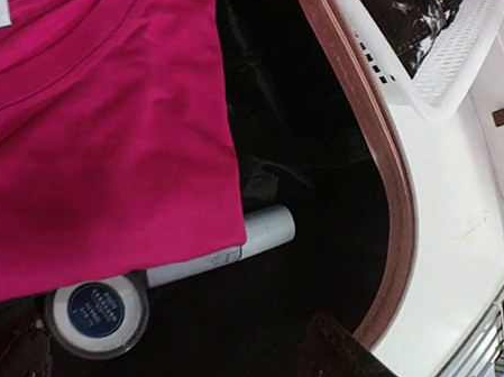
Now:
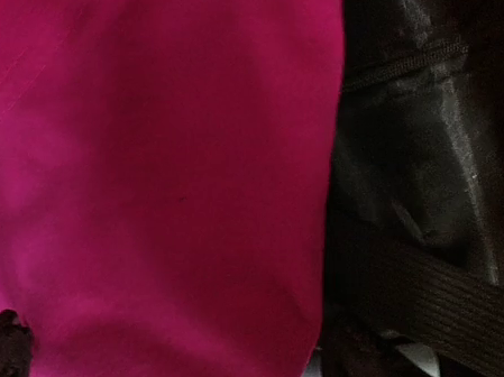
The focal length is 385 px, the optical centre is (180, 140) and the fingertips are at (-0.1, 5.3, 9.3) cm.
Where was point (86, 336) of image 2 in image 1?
[143, 160]
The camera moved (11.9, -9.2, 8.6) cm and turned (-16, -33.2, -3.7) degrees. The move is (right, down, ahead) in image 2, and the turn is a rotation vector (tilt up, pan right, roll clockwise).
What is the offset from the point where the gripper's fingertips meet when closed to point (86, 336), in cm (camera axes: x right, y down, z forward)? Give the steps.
Match in image 1: (143, 160)
Lens distortion: significant, but it mostly cancels in the depth
Corrected for the turn = (143, 160) rotated by (16, 33.2, 3.7) degrees = (389, 49)
Parallax in x = 389 - 86 = 303 px
Pixels from centre = 389 - 180 = 209 px
Depth = (focal length × move right - pixels from centre × move ahead) / parallax = (385 × 11.9 - 209 × 8.6) / 303 = (4581.5 - 1797.4) / 303 = 2784.1 / 303 = 9.2 cm
Right of the camera ≈ -2.5 cm
Down from the camera ≈ 5.2 cm
Offset = (right, down, depth) - fingertips = (-2.5, 5.2, 9.2) - (-0.1, 5.3, 9.3) = (-2.4, -0.1, -0.1) cm
Between the fingers? maybe
